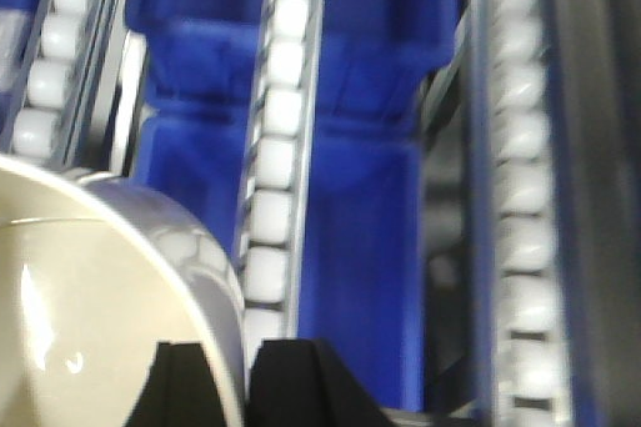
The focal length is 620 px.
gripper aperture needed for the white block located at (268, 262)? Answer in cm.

2.5 cm

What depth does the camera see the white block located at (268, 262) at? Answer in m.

0.359 m

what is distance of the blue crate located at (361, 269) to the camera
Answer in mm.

857 mm

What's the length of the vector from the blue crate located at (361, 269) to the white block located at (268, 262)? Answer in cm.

52.3 cm

